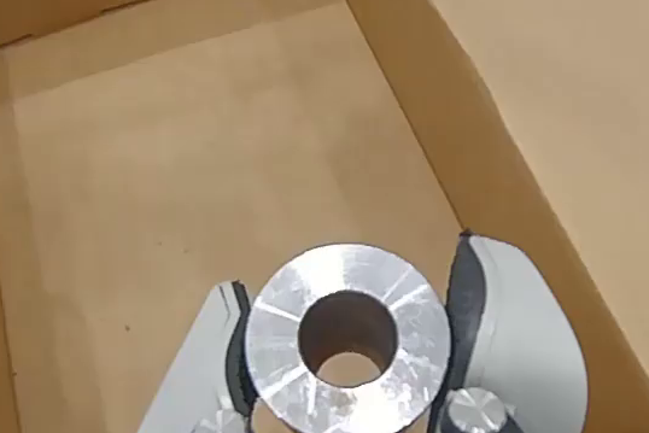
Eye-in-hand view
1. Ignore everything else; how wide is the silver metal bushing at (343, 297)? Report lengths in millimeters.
38 mm
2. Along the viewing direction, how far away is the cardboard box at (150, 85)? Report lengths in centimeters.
29.3 cm
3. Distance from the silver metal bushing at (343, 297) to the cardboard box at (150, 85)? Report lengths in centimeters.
23.3 cm
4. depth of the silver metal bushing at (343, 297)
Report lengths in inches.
4.5 in
